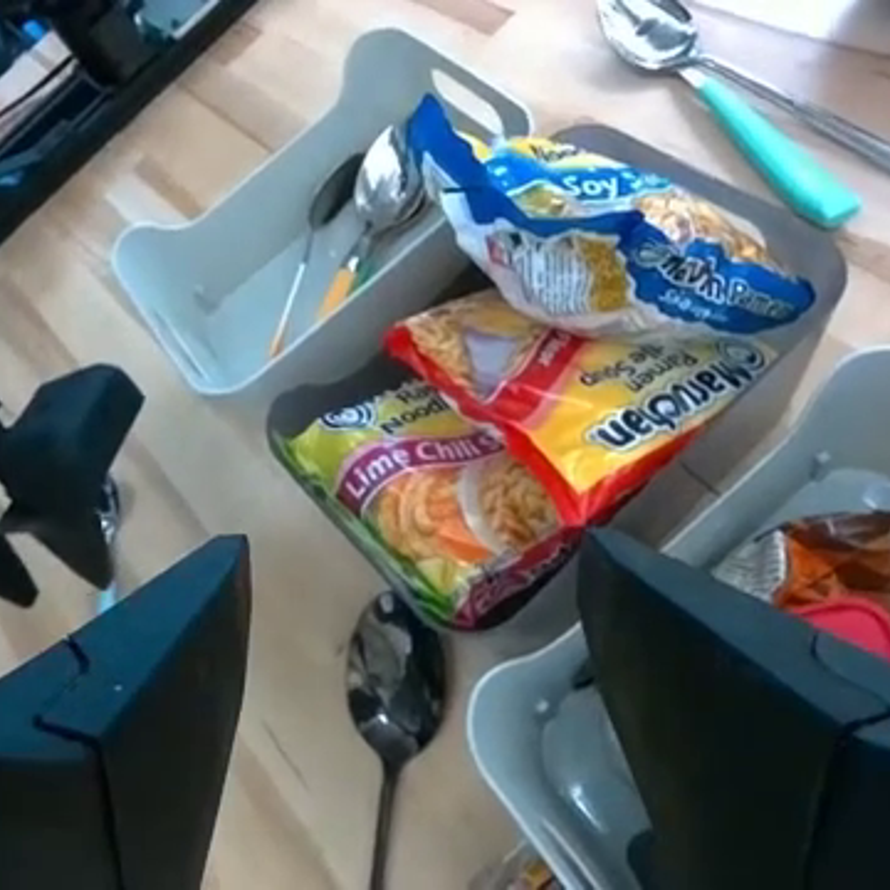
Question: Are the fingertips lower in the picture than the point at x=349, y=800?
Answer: No.

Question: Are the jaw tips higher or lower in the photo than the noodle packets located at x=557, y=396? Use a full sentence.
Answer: The jaw tips are lower in the photo.

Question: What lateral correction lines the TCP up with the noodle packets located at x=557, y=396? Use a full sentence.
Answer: To line the gripper up with the noodle packets located at x=557, y=396, it needs to move 6.2 centimeters right.

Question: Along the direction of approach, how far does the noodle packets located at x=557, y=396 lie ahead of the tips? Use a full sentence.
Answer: Only counting the approach direction, the noodle packets located at x=557, y=396 are forward of the fingertip plane by 17.7 centimeters.

